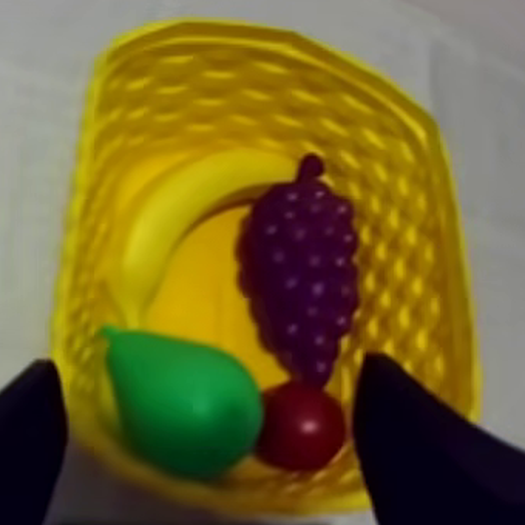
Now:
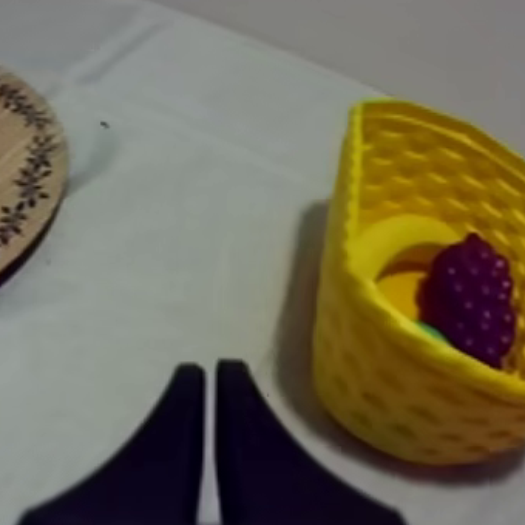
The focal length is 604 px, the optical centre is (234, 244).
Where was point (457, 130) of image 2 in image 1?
[275, 39]
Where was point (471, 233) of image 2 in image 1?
[308, 158]
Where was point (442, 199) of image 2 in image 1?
[267, 117]
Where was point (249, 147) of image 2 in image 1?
[26, 63]
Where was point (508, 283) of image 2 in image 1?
[351, 236]
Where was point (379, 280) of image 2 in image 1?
[184, 240]
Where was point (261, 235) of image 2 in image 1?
[34, 203]
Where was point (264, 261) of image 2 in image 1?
[38, 243]
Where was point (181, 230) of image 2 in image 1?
out of view
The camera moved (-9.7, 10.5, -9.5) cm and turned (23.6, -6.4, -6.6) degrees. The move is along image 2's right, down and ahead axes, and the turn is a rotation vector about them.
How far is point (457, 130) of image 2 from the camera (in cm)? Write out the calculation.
In image 1: (275, 39)
Lens distortion: too large to triangulate
Estimated depth ≈ 39.5 cm
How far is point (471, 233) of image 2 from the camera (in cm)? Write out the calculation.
In image 1: (308, 158)
Lens distortion: too large to triangulate
Estimated depth ≈ 41.2 cm
